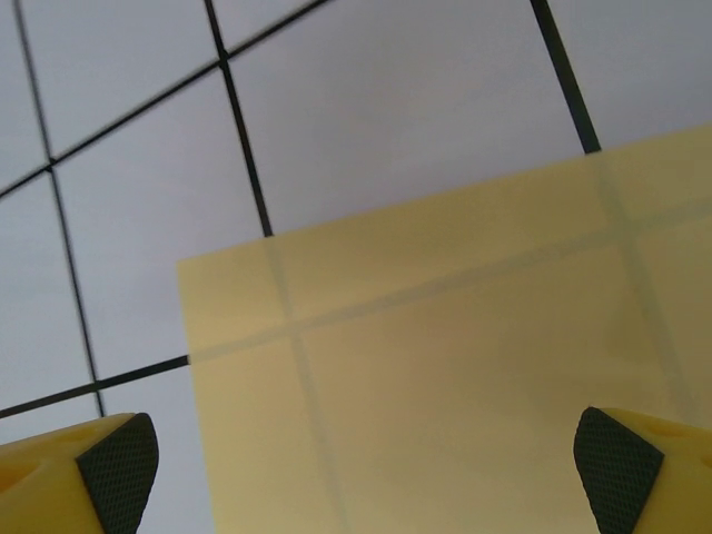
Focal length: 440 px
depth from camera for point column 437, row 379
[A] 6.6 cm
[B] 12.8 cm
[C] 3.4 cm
B
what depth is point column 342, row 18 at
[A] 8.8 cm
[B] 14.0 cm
B
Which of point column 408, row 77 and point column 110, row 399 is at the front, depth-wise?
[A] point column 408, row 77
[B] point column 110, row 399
A
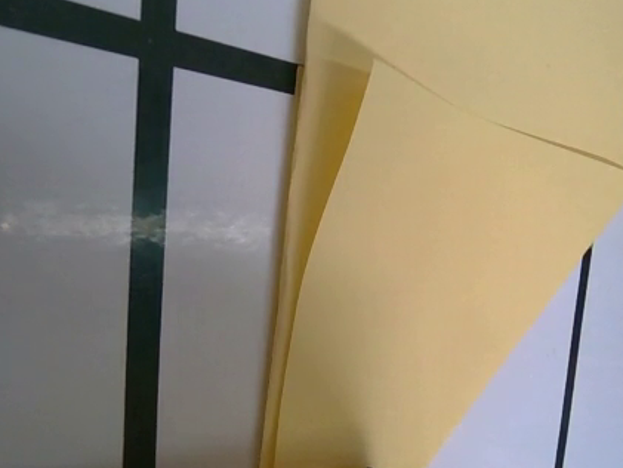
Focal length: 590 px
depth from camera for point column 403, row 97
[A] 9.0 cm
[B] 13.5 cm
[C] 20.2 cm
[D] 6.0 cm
A
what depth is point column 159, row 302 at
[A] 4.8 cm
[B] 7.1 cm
B
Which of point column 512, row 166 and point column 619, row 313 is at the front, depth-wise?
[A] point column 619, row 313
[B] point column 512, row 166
B
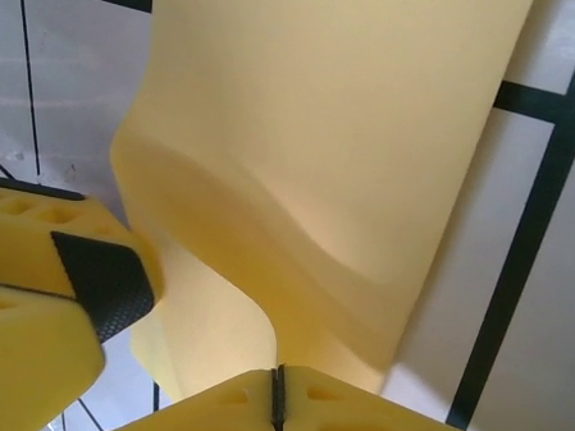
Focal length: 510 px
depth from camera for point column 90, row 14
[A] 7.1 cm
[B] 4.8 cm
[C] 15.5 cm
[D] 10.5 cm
C
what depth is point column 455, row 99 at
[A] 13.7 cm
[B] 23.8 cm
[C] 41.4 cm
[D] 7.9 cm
D
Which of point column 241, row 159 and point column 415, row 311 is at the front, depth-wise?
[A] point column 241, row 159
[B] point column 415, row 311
B
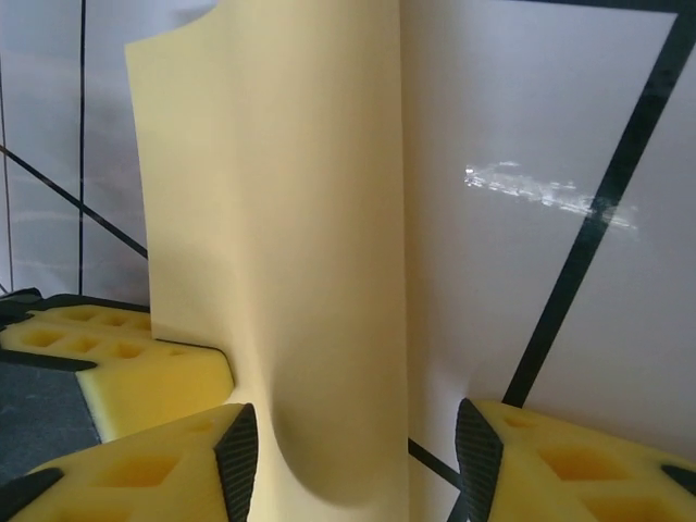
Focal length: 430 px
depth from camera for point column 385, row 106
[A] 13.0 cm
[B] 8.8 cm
B
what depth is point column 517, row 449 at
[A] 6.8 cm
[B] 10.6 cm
A
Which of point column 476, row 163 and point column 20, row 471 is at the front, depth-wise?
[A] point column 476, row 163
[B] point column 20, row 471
A
